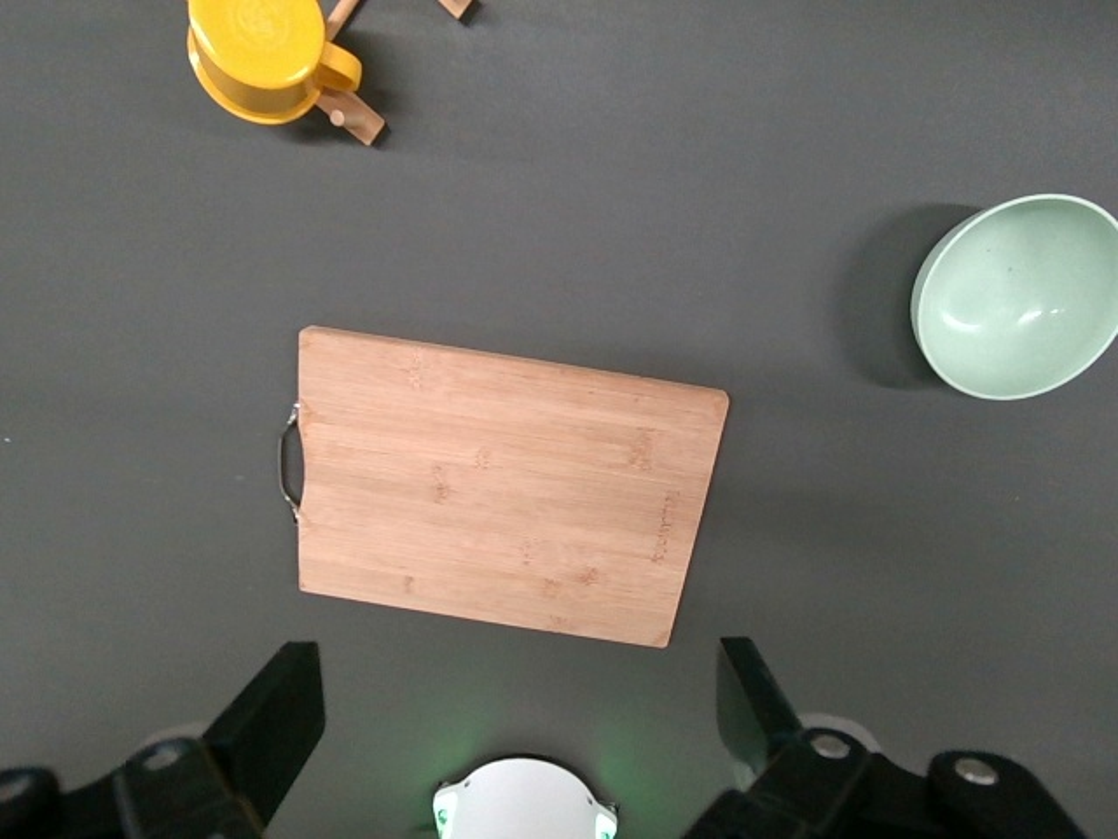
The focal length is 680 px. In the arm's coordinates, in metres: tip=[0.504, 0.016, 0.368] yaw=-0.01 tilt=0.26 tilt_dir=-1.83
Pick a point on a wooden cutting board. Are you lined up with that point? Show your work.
Wooden cutting board: at (483, 488)
Going straight down, the gripper lands at: (581, 346)
Error right in the picture: about -0.080 m
Error up in the picture: about -0.115 m
Picture right, in the arm's axes = (cos(yaw), sin(yaw)) = (cos(-0.01), sin(-0.01)) = (1.000, -0.010)
Picture up, in the arm's axes = (-sin(yaw), cos(yaw)) = (0.010, 1.000)
Move = error right * picture right + error up * picture up = -0.080 * (1.000, -0.010) + (-0.115) * (0.010, 1.000) = (-0.081, -0.114) m
New position = tip + move = (0.504, 0.016) + (-0.081, -0.114) = (0.423, -0.098) m
Length of the move = sqrt((-0.081)^2 + (-0.114)^2) = 0.140 m
Lined up (within 0.02 m)? 0.140 >= 0.02, so no
